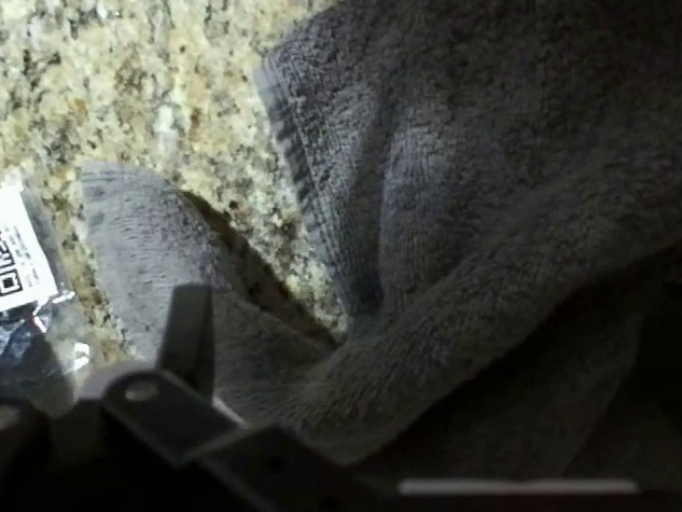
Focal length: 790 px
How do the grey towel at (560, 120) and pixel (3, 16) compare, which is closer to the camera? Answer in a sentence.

Checking the grey towel at (560, 120) against pixel (3, 16), the one with less depth is the grey towel at (560, 120).

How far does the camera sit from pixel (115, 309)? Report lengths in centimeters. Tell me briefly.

Pixel (115, 309) is at a depth of 33.6 centimeters.

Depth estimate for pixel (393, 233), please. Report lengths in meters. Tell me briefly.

In camera coordinates, pixel (393, 233) has a depth of 0.298 meters.

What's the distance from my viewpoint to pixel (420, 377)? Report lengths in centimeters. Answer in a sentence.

From the viewpoint of this photo, pixel (420, 377) is 25.0 centimeters away.

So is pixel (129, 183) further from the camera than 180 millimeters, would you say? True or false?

true

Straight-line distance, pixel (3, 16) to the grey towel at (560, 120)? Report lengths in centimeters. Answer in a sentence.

The direct distance between pixel (3, 16) and the grey towel at (560, 120) works out to 23.1 centimeters.

